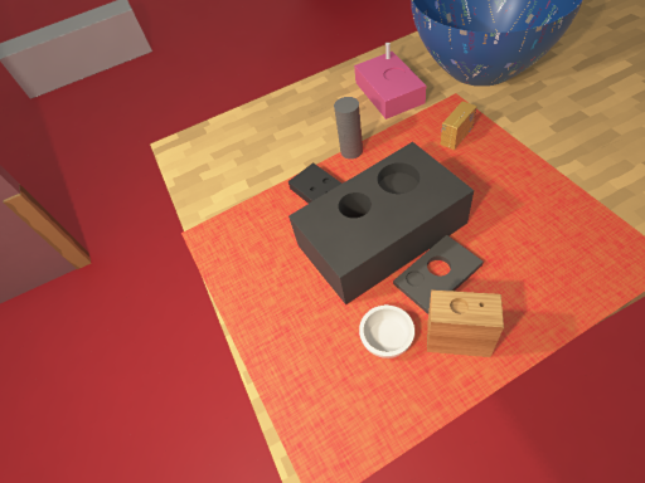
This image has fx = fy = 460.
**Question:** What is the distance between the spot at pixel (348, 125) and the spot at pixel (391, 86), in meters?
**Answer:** 0.138

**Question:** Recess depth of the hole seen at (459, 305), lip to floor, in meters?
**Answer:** 0.007

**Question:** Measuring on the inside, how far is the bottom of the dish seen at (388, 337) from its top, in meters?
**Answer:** 0.018

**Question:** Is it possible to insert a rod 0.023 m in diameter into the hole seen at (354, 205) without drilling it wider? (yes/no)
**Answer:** yes

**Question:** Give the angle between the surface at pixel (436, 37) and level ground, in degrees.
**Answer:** 78

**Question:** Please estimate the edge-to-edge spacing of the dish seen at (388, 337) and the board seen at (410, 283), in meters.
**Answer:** 0.025

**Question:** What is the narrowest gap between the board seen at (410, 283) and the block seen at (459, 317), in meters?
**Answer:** 0.010

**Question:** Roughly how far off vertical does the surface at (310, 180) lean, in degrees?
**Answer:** 90

